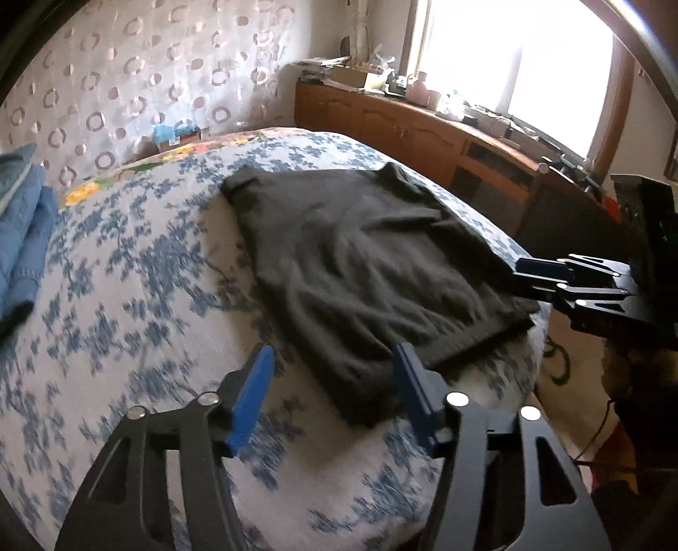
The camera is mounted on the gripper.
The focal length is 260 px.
Which is the more faraway one, the spot at x=348, y=103 or the spot at x=159, y=168? Return JSON.
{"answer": "spot at x=348, y=103"}
Kindly provide the distance between the spot at x=331, y=297 and the spot at x=366, y=382. Answer in cm. Return JSON.
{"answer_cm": 6.1}
Identify whichever of the spot at x=331, y=297 and the spot at x=366, y=382 lies farther from the camera. Return JSON.
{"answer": "spot at x=331, y=297"}
If you stretched a string from the spot at x=323, y=206 straight to the spot at x=252, y=326, how long would it be (cm)? Return JSON.
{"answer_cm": 13.7}
Judging from the image, how far is the spot at x=159, y=168 from the spot at x=536, y=198 (cm)? Return JSON.
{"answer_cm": 88.4}
